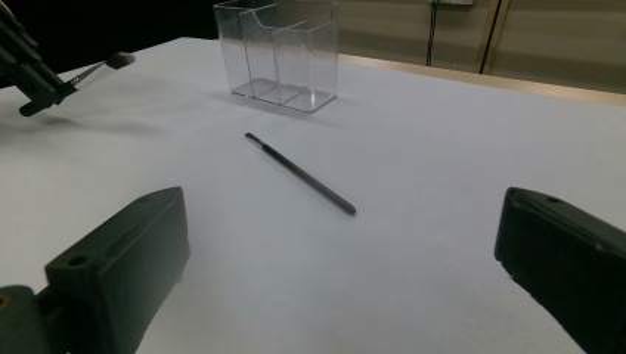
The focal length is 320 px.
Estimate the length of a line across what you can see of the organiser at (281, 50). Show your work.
Actual size ~ 13.3 cm
Edges: (223, 56), (337, 56)
Size in the image = 337 - 223 = 114 px
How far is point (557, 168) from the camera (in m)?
0.25
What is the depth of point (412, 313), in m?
0.16
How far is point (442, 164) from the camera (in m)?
0.26
